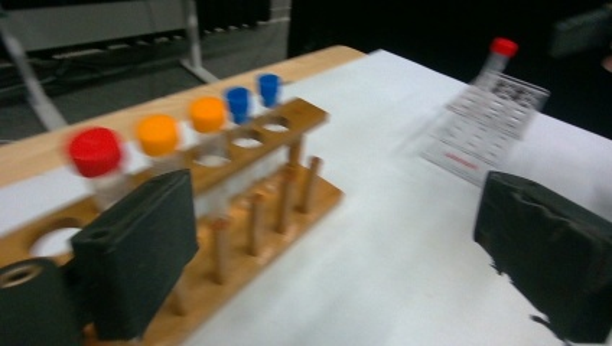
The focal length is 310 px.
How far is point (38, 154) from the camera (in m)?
0.333
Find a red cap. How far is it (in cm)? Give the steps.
Position in the image: (94, 150)
Opposite edges: (88, 130), (102, 173)
Span in pixels = √((102 − 88)² + (173 − 130)²) = 45 px
True span ≈ 2.0 cm
Depth = focal length × true span / span in pixels = 310 × 2.0 / 45 = 13.8 cm
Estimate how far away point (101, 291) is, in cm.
6.0
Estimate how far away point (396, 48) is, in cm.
124.4
